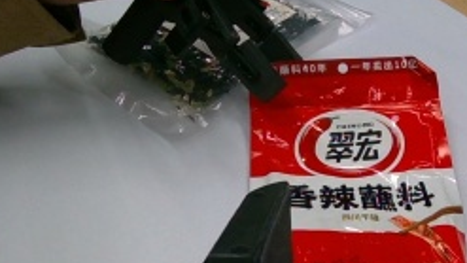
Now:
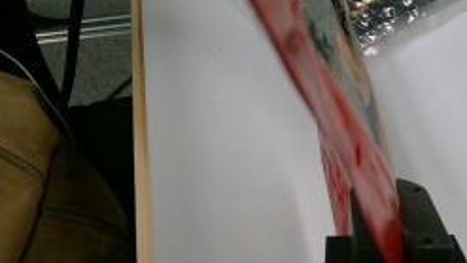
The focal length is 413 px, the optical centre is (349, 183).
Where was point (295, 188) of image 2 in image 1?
[175, 251]
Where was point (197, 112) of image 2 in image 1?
[43, 202]
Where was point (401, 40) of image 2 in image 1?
hidden
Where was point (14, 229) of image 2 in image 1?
out of view
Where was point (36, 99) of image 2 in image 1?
out of view
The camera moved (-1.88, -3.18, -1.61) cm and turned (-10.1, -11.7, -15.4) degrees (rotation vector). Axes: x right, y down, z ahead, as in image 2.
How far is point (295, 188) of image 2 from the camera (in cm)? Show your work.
In image 1: (175, 251)
Lens distortion: small
Corrected for the turn = (175, 251) rotated by (10.1, 11.7, 15.4) degrees = (266, 142)
Shift in y = 142 - 188 = -46 px
Pixels from centre = 142 - 183 = -41 px
Depth = (focal length * move down - pixels from centre * move ahead) / shift = (413 * (-3.18) - (-41) * (-1.61)) / (-46) = (-1313.34 - 66.01) / (-46) = -1379.35 / (-46) = 30.0 cm
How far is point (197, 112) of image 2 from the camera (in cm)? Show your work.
In image 1: (43, 202)
Lens distortion: small
Corrected for the turn = (43, 202) rotated by (10.1, 11.7, 15.4) degrees = (166, 67)
Shift in y = 67 - 112 = -45 px
Pixels from centre = 67 - 183 = -116 px
Depth = (focal length * move down - pixels from centre * move ahead) / shift = (413 * (-3.18) - (-116) * (-1.61)) / (-45) = (-1313.34 - 186.76) / (-45) = -1500.1 / (-45) = 33.3 cm
